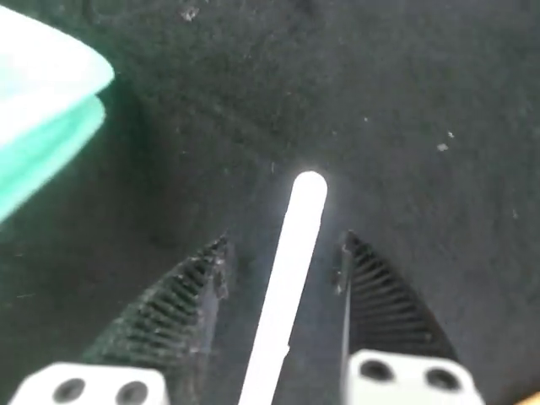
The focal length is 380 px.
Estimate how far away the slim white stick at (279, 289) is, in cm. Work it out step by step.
Actual size: about 1.3 cm
Edge pixels: (267, 286), (301, 294)
Size in the image = sqrt((301 - 267)^2 + (294 - 286)^2) = 35 px
Depth = focal length * actual size / size in the image = 380 * 1.3 / 35 = 14.1 cm
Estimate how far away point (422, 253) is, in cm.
14.0
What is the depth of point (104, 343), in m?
0.09
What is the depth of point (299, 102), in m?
0.12
